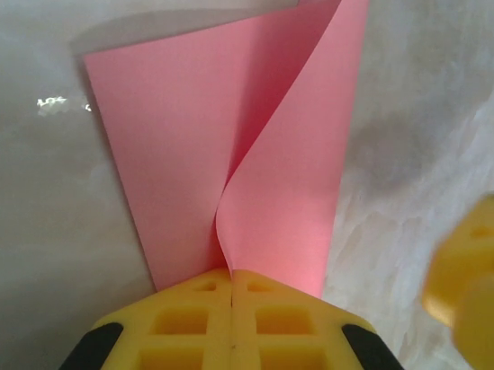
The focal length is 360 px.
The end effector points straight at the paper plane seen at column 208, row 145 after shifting 6 millimetres left and 39 millimetres up.
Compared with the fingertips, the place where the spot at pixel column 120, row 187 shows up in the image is higher.
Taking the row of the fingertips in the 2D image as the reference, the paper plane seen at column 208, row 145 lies above it.
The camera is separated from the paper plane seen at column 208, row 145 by 80 millimetres.
